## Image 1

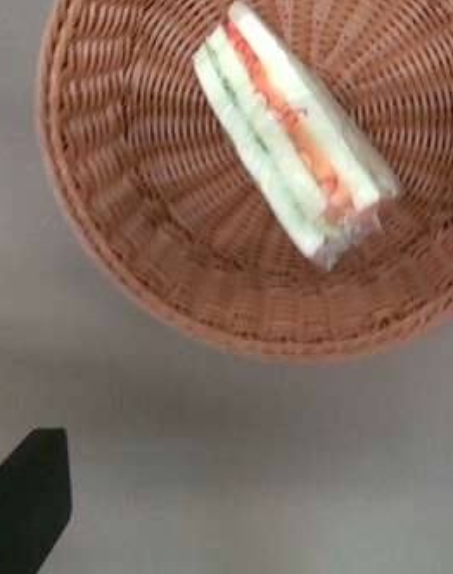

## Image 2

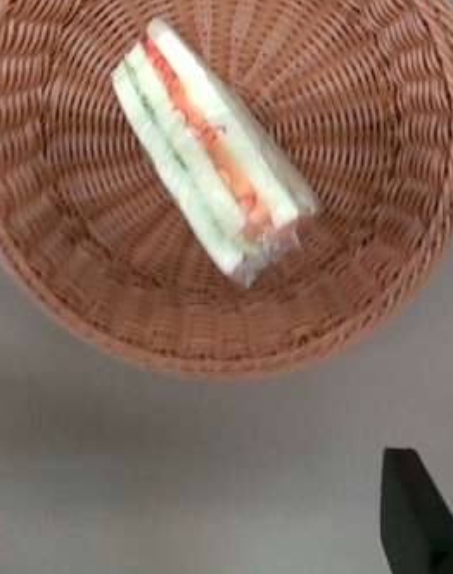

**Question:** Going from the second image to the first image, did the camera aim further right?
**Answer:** No.

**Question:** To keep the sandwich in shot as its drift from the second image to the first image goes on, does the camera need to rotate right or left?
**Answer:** Right.

